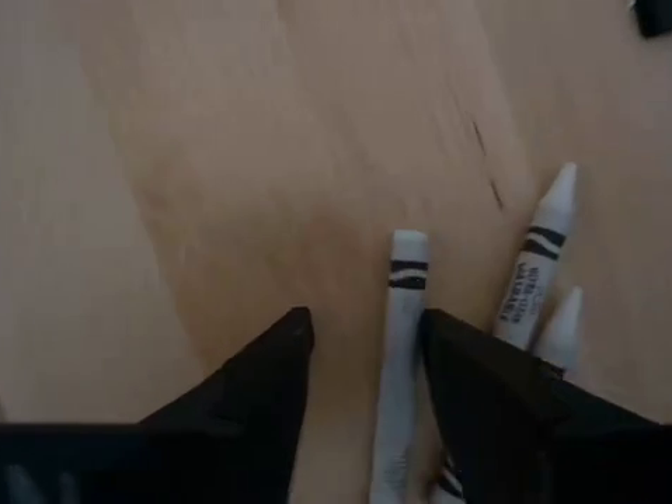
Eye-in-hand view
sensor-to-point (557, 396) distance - 7 centimeters
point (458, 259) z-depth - 11 centimeters
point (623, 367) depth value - 12 centimeters
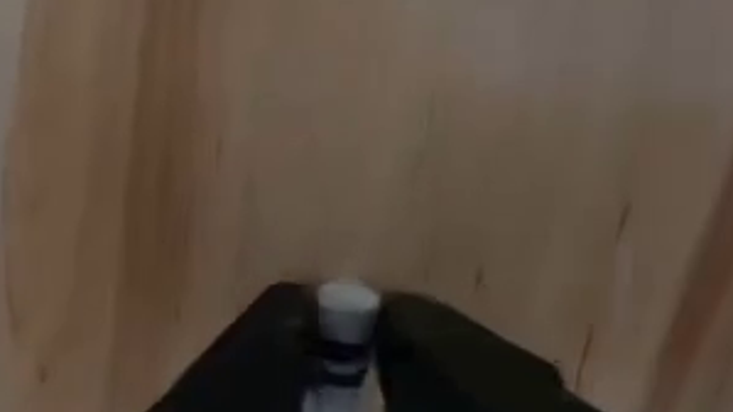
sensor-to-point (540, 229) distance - 10 centimeters
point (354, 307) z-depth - 10 centimeters
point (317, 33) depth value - 9 centimeters
